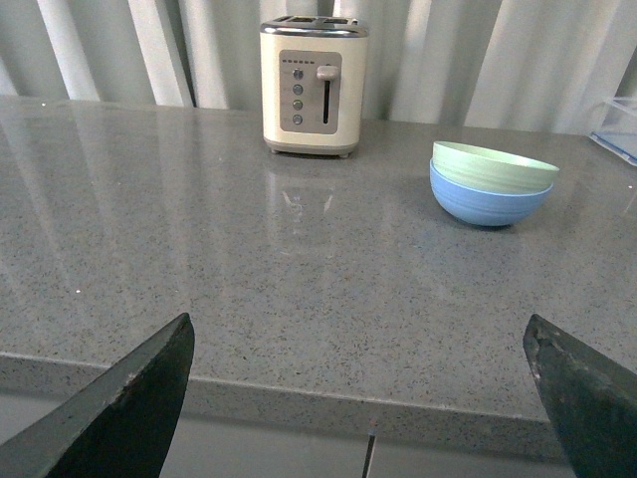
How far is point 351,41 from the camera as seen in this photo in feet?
1.686

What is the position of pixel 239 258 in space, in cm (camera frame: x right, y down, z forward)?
(-7.6, 1.3, 38.1)

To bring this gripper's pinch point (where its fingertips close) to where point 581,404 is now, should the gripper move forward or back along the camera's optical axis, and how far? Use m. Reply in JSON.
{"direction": "back", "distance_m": 0.021}

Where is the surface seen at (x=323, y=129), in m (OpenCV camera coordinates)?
(0.008, -0.165, 0.570)

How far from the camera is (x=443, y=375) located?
0.270 metres

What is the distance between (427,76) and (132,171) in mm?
566

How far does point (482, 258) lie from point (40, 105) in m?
0.962

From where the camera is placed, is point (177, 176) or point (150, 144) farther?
point (150, 144)

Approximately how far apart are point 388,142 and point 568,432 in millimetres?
665

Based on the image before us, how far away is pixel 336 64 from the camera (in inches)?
20.66

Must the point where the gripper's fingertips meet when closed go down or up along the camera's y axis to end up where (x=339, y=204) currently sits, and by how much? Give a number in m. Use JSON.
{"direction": "up", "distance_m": 0.071}

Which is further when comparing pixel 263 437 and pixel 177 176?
pixel 177 176

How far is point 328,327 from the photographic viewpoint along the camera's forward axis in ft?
0.999

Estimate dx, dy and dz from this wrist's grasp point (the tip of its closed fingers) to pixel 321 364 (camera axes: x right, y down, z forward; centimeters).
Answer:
(-0.6, 6.1, 17.3)

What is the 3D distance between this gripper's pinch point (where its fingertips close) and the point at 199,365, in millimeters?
201

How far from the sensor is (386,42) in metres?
0.753

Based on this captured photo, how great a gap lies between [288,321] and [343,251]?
4.44 inches

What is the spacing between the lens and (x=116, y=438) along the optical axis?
6.8 cm

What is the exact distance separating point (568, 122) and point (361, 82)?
0.488 m

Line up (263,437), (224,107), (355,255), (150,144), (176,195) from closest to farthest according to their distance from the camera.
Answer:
(263,437), (355,255), (176,195), (150,144), (224,107)

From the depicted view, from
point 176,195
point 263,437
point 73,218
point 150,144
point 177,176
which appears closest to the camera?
point 263,437

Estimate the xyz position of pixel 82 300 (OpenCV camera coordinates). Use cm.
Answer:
(-19.4, 4.5, 32.3)

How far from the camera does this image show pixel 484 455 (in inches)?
10.28

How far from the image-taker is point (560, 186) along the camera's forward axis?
56.3 centimetres

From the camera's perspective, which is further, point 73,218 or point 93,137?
point 93,137

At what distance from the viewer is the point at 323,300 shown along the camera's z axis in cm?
33.2

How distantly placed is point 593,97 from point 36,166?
962 mm
